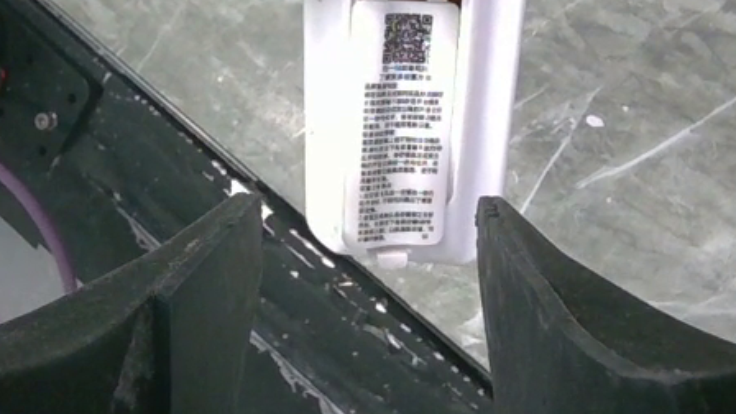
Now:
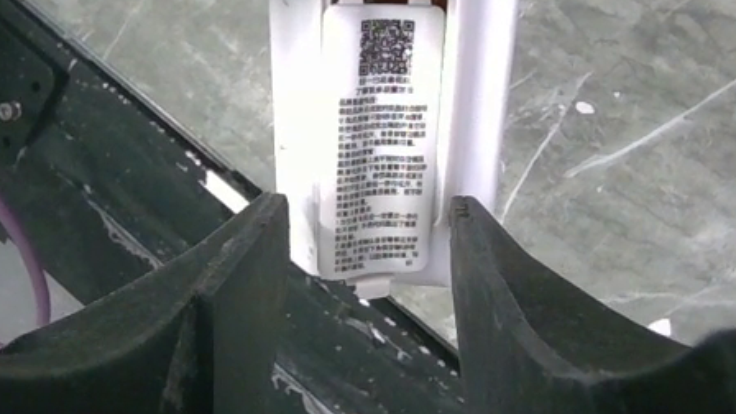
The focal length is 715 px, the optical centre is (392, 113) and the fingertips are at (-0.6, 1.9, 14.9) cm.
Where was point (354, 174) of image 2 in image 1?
[376, 152]
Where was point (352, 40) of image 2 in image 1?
[377, 30]
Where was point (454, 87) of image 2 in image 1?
[467, 77]
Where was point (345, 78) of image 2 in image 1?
[370, 64]
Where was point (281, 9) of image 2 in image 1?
[314, 4]
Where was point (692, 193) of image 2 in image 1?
[698, 204]
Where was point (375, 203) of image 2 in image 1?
[395, 180]
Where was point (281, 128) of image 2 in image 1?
[311, 118]
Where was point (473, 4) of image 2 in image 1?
[485, 1]
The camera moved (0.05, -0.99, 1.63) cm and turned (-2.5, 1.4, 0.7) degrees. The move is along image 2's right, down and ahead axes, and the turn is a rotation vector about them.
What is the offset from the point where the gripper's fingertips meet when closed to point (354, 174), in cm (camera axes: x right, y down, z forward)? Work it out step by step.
In image 1: (376, 152)
Lens distortion: small
With the camera's turn undone = (376, 152) rotated by (2.5, -1.4, -0.7) degrees = (359, 121)
Shift in y = 121 − 174 = -53 px
Pixels from centre = 121 − 113 = 8 px
Depth = (focal length × move down − pixels from centre × move ahead) ÷ shift = (715 × (-0.99) − 8 × 1.63) ÷ (-53) = (-707.85 − 13.04) ÷ (-53) = -720.89 ÷ (-53) = 13.6 cm
Right of the camera = (x − centre x) × depth ÷ focal length = (354 − 392) × 13.6 ÷ 715 = -0.7 cm
Down from the camera = (y − centre y) × depth ÷ focal length = (174 − 113) × 13.6 ÷ 715 = 1.2 cm
From the fingertips = (right, down, depth) − fingertips = (-0.7, 1.2, 13.6) − (-0.6, 1.9, 14.9) = (-0.1, -0.7, -1.3) cm
Between the fingers? maybe
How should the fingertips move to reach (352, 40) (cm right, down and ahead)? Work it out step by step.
In image 1: (377, 30)
Lens distortion: small
With the camera's turn undone = (377, 30) rotated by (2.5, -1.4, -0.7) degrees = (358, -2)
Shift in y = -2 − 40 = -42 px
Pixels from centre = -2 − 113 = -115 px
Depth = (focal length × move down − pixels from centre × move ahead) ÷ shift = (715 × (-0.99) − (-115) × 1.63) ÷ (-42) = (-707.85 − (-187.45)) ÷ (-42) = -520.4 ÷ (-42) = 12.4 cm
Right of the camera = (x − centre x) × depth ÷ focal length = (352 − 392) × 12.4 ÷ 715 = -0.7 cm
Down from the camera = (y − centre y) × depth ÷ focal length = (40 − 113) × 12.4 ÷ 715 = -1.3 cm
From the fingertips = (right, down, depth) − fingertips = (-0.7, -1.3, 12.4) − (-0.6, 1.9, 14.9) = (-0.1, -3.2, -2.5) cm
Between the fingers? no
